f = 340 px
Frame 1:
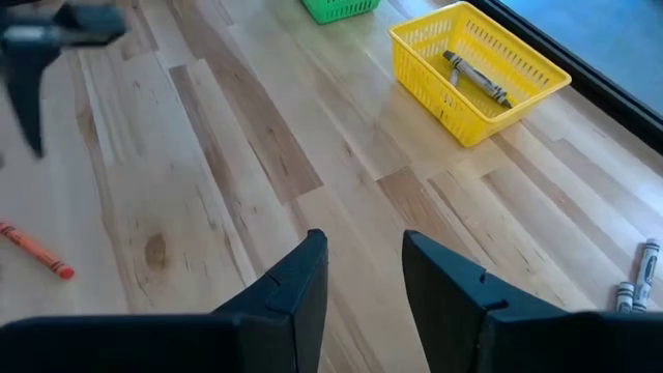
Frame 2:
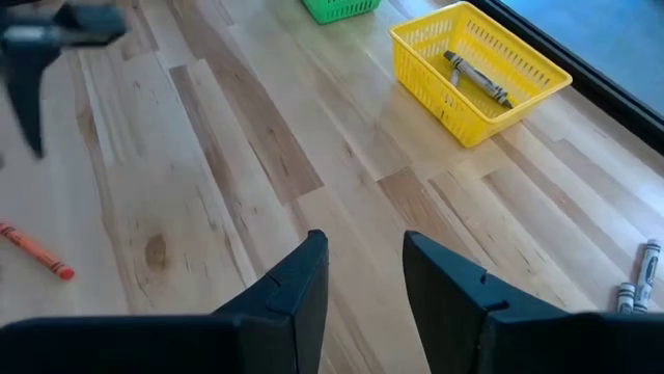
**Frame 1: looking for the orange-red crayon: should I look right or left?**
Left.

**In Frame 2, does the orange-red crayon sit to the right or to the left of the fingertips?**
Left.

